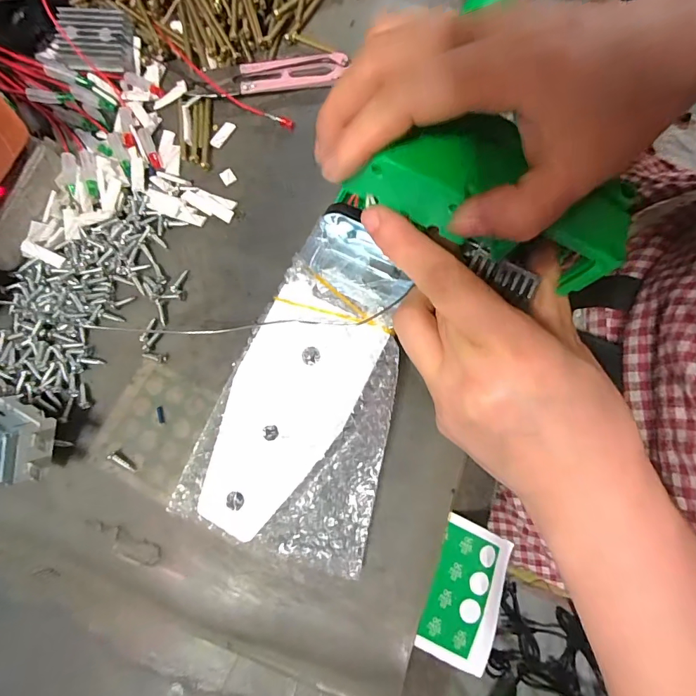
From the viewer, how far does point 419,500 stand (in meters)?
0.207

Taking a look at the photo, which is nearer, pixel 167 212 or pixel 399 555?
pixel 399 555

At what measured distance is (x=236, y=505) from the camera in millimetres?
193

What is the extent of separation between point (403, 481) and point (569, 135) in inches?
6.36

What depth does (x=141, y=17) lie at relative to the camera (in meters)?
0.277

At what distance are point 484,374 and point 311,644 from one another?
149 millimetres

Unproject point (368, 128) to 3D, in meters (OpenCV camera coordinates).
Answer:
(0.007, -0.079, 0.151)

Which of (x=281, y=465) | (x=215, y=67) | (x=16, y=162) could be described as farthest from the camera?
(x=215, y=67)

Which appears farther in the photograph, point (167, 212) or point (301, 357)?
point (167, 212)

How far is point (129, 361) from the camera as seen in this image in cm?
23.3

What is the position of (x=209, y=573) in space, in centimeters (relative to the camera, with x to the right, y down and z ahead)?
(-6.7, 10.9, 20.3)

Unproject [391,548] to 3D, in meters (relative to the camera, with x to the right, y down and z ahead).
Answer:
(0.021, 0.097, 0.203)

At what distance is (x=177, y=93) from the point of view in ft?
0.875

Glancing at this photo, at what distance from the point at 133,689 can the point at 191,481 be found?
0.317ft

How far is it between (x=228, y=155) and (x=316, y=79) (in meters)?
0.072

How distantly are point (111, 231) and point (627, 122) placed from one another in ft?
0.840

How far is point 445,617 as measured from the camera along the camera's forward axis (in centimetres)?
19.9

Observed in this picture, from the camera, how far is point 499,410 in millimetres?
158

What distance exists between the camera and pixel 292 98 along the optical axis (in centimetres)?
26.8

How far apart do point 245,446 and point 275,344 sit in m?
0.051

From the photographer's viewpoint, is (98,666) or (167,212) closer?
(98,666)

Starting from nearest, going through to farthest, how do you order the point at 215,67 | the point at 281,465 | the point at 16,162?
the point at 281,465 < the point at 16,162 < the point at 215,67

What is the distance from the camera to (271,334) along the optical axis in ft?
0.680
